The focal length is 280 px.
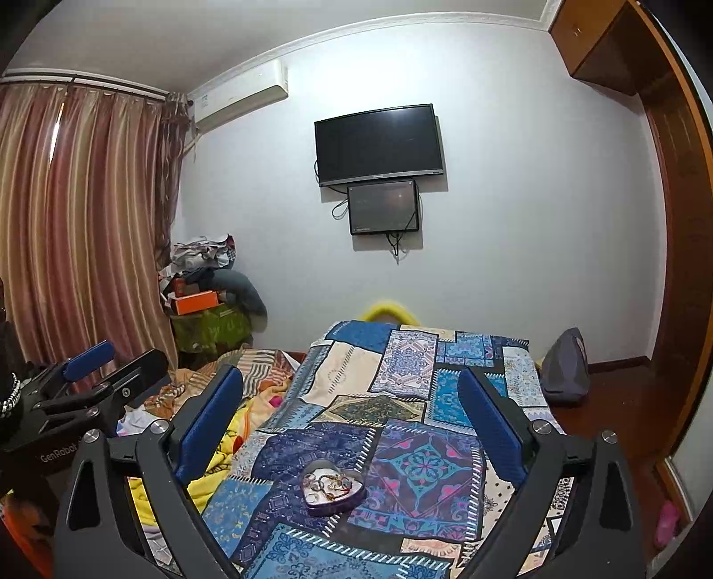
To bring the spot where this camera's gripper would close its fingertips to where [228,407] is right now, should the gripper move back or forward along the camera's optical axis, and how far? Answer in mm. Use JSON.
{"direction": "back", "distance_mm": 25}

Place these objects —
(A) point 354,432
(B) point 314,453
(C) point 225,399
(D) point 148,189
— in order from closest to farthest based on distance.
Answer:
1. (C) point 225,399
2. (B) point 314,453
3. (A) point 354,432
4. (D) point 148,189

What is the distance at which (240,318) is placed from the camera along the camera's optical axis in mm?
1844

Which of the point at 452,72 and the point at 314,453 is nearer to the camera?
the point at 314,453

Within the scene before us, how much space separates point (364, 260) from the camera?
1649 mm

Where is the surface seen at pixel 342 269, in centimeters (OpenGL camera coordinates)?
(-3.5, 15.9, -170.6)

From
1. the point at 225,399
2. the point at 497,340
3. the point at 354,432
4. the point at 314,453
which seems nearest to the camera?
the point at 225,399

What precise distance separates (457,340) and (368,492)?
663mm

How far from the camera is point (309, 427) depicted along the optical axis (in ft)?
1.687

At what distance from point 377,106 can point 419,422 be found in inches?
65.76

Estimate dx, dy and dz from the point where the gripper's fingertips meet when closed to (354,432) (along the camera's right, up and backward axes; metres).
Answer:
(0.013, -0.227, -0.353)

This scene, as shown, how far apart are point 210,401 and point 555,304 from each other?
1.786 metres

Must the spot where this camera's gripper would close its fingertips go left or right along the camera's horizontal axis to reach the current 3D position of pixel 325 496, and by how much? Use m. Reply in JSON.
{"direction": "left", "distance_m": 0.033}

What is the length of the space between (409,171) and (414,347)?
98.5 centimetres

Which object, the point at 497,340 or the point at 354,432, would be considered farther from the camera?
the point at 497,340

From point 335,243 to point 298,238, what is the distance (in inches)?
10.22

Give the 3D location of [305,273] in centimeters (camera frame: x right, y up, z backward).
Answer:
(-27.3, 14.1, -178.7)

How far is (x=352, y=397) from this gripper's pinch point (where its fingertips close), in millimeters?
619

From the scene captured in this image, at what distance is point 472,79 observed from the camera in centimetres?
116.0

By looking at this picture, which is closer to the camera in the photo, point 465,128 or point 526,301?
point 465,128

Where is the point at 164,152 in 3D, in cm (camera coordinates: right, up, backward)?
(-151.3, 118.1, -167.8)

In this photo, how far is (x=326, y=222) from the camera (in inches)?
65.73

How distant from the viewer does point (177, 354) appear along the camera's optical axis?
5.571 feet

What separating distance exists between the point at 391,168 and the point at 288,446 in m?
1.411

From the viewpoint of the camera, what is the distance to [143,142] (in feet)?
4.904

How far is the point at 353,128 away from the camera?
141.1cm

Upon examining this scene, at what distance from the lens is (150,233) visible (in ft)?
5.469
